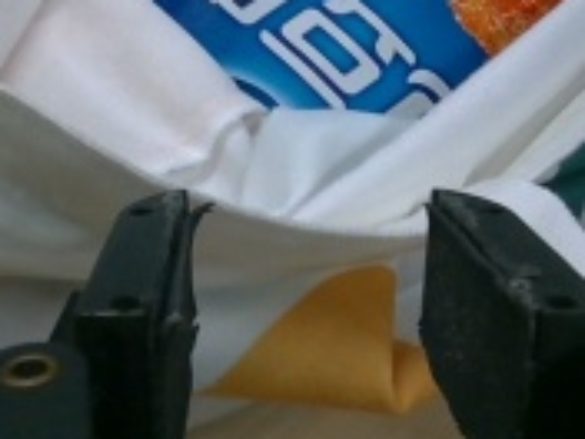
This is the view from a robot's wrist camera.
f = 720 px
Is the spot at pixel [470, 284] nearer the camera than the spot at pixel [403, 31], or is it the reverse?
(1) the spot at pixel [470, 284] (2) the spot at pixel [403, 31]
1
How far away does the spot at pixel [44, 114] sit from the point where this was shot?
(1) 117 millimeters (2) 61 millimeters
1
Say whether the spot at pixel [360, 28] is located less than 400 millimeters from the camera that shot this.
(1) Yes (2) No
1
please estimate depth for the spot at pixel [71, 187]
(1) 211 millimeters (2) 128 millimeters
2
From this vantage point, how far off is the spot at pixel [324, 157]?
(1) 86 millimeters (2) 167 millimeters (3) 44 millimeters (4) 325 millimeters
2
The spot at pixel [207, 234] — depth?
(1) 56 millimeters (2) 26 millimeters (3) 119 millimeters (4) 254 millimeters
3
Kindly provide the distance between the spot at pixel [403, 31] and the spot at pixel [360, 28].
14 millimeters
